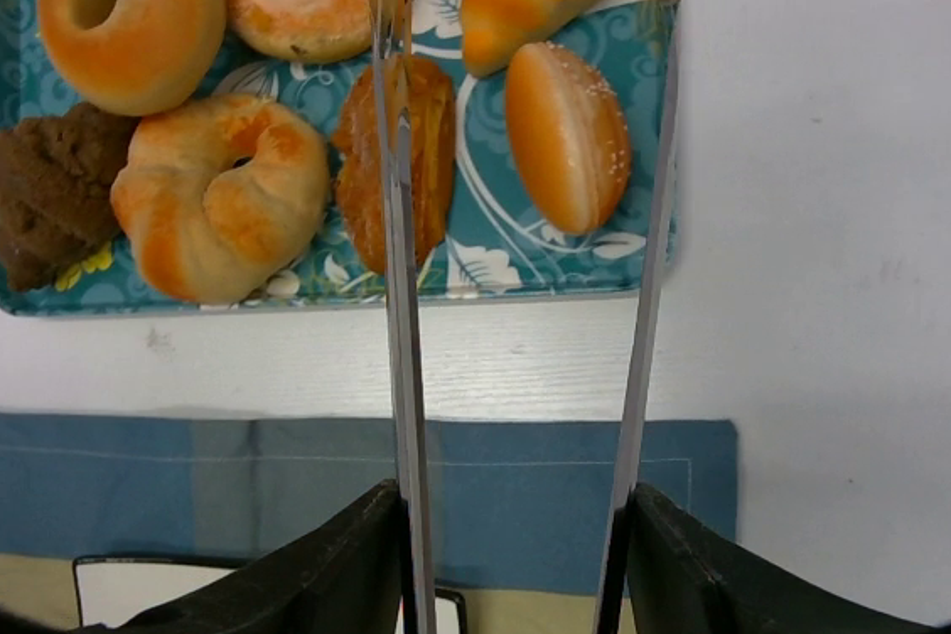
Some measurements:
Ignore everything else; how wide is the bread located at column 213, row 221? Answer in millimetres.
101 millimetres
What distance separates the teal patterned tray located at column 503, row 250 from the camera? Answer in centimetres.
Roughly 32.2 centimetres from the viewpoint.
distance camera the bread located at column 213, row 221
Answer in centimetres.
It's about 30.4 centimetres away.
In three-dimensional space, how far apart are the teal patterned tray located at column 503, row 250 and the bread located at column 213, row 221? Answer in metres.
Looks like 0.135 metres.
